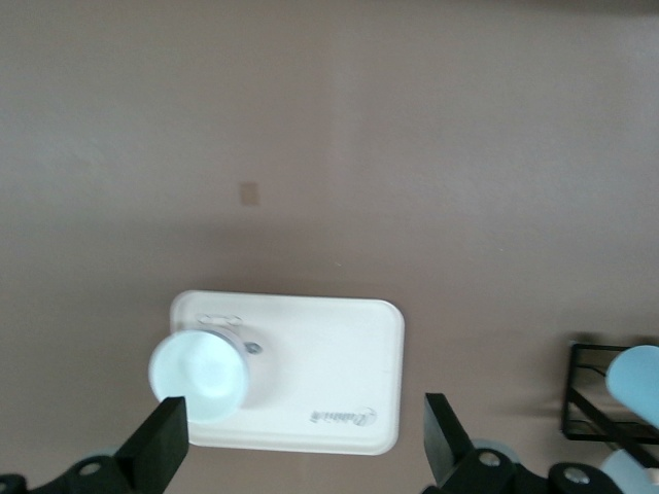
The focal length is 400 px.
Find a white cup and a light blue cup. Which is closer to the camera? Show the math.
White cup: pixel (201, 375), depth ≈ 53.2 cm
Light blue cup: pixel (633, 379), depth ≈ 42.4 cm
Comparison: 42.4 < 53.2
Closer to the camera: light blue cup
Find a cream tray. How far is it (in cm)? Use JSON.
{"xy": [330, 359], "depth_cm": 53.9}
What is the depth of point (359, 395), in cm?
54.4
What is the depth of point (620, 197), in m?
0.496
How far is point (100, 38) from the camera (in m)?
0.496
